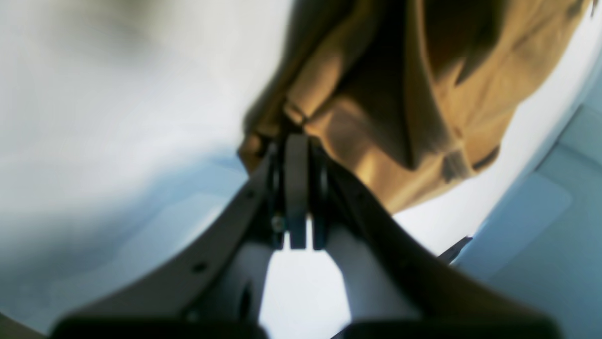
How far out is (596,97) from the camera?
1.561 feet

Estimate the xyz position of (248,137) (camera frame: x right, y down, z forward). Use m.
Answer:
(-0.032, -0.019, 0.163)

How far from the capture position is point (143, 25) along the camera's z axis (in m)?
0.106

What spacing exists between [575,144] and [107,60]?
750mm

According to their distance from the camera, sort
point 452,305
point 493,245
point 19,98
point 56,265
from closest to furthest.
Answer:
1. point 452,305
2. point 19,98
3. point 56,265
4. point 493,245

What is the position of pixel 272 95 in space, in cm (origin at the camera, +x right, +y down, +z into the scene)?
(-1.7, -4.2, 15.6)

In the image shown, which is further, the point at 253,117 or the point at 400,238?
the point at 253,117

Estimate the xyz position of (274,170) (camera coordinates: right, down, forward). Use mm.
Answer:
(-10, 0, 100)

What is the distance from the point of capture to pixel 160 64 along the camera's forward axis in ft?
0.384

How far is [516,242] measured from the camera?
72.1 centimetres

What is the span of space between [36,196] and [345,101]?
0.160 meters

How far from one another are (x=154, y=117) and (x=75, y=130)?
0.101 ft

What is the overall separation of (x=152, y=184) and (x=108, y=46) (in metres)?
0.070

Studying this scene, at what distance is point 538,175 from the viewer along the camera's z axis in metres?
0.607

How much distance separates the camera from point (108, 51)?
10.5 centimetres

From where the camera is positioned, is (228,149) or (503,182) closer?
(228,149)

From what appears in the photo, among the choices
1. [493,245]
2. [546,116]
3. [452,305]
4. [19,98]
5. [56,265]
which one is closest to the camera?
[452,305]

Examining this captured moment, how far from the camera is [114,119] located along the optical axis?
0.391 feet

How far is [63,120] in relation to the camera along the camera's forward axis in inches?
4.29

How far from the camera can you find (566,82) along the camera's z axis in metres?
0.412

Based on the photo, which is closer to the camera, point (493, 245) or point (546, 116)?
point (546, 116)

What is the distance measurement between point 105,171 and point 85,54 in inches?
2.13

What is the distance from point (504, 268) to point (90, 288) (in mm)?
982
